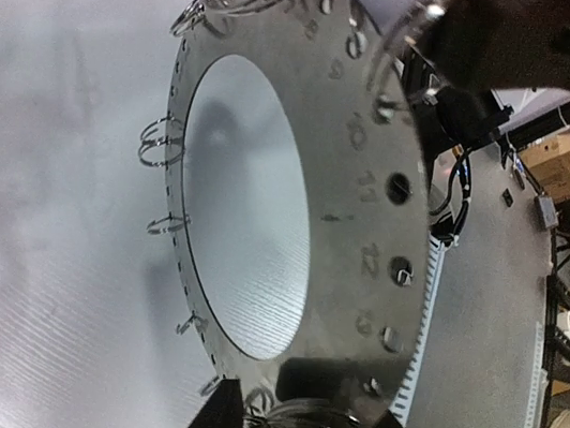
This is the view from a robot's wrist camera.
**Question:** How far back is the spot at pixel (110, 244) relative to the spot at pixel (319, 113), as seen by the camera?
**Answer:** Around 188 millimetres.

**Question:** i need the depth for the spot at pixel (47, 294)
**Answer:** Around 221 millimetres.

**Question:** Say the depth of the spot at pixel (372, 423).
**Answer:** Around 66 millimetres.

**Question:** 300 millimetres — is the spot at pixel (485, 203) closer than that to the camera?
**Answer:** No.

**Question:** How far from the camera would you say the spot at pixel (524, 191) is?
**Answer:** Around 672 millimetres.

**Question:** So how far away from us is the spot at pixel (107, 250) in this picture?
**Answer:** Around 254 millimetres.

